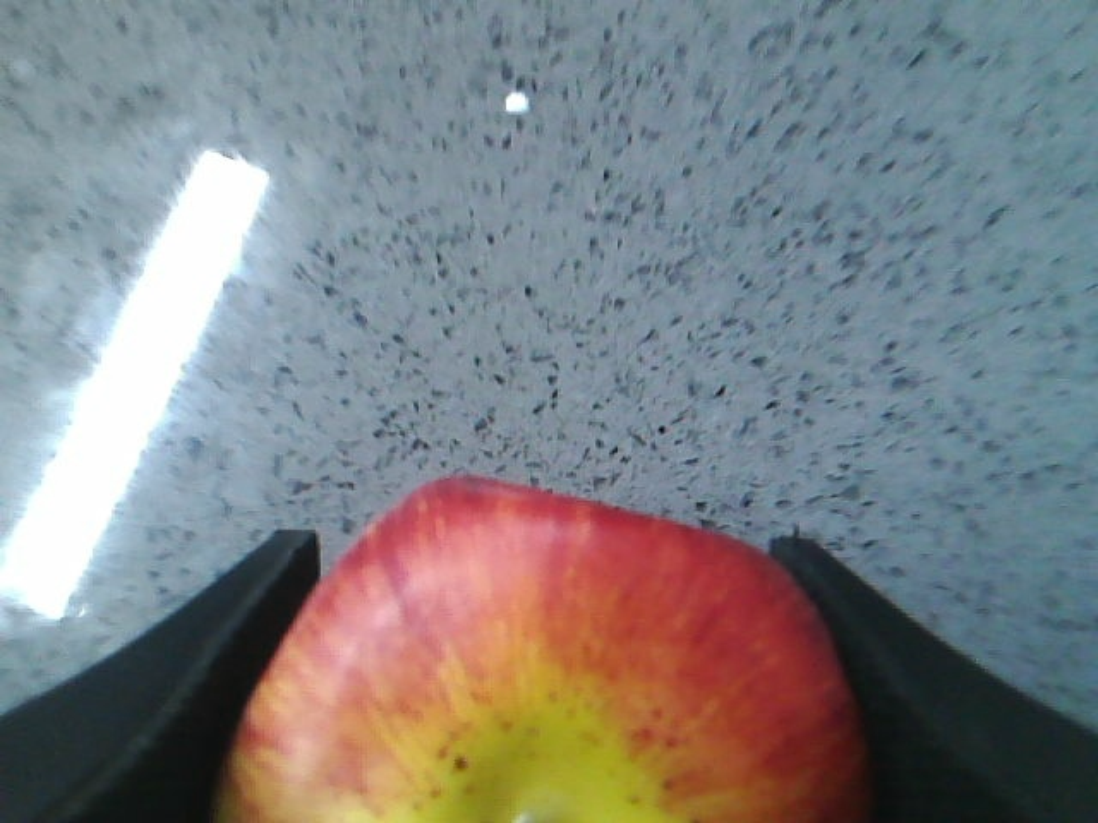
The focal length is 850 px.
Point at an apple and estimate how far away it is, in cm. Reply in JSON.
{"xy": [520, 655], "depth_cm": 8.3}
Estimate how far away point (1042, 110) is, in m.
0.185
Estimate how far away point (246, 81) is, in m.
0.183
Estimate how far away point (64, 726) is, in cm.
7.5
